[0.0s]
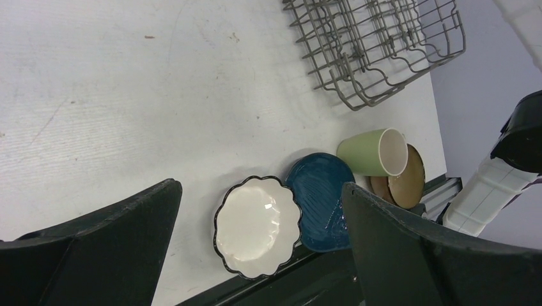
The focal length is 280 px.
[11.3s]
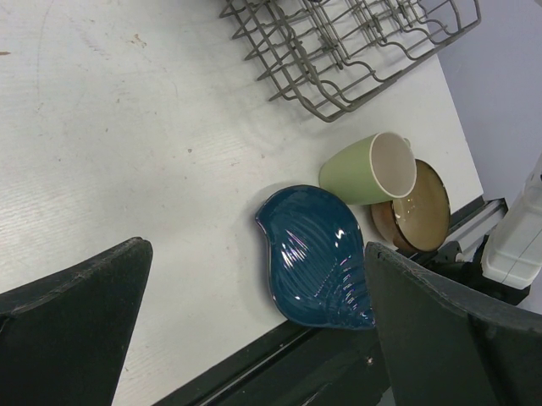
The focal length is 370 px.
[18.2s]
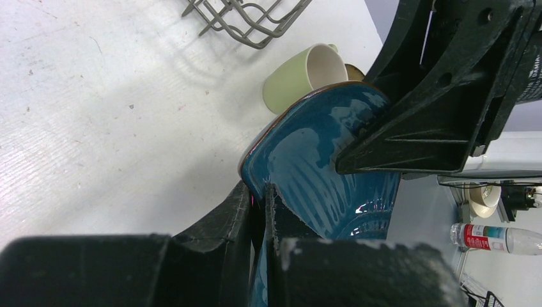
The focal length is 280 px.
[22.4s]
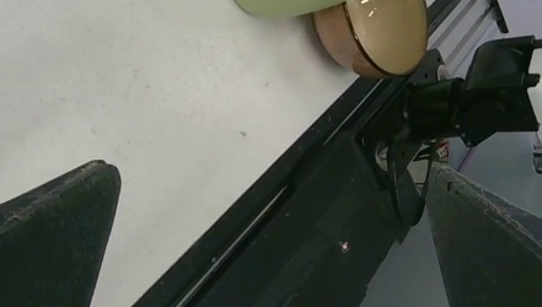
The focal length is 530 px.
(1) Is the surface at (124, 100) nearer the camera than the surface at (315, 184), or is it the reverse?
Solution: the surface at (124, 100)
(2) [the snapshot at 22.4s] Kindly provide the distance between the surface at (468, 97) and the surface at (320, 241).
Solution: ~0.19 metres
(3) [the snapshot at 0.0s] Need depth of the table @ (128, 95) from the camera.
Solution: ~0.34 metres
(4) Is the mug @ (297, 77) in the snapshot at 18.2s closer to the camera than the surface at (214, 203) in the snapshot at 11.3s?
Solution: yes
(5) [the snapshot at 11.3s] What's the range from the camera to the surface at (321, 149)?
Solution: ~0.51 metres
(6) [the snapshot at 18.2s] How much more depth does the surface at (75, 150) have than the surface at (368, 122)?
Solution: ~0.09 metres
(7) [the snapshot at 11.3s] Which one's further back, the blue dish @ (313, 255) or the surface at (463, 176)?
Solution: the surface at (463, 176)
